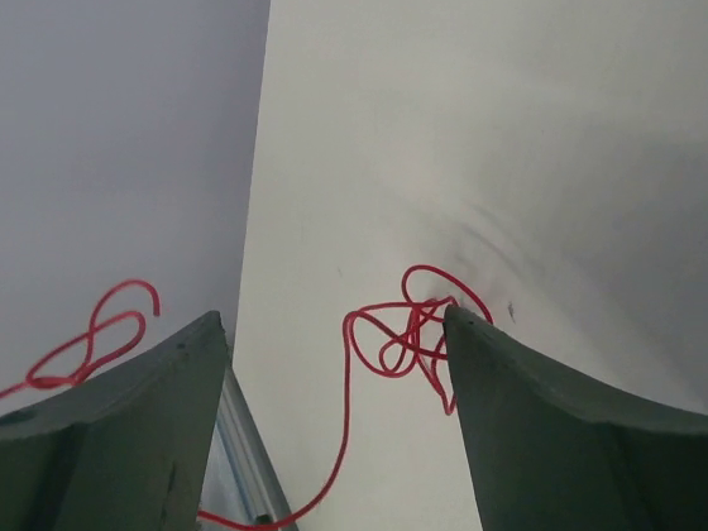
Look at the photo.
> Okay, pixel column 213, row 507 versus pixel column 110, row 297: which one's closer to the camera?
pixel column 110, row 297
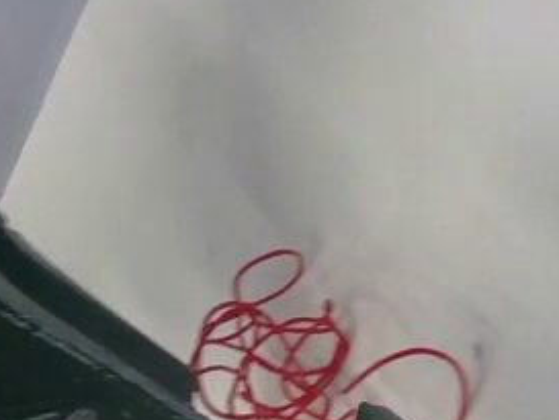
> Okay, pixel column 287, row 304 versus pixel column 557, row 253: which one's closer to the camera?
pixel column 557, row 253
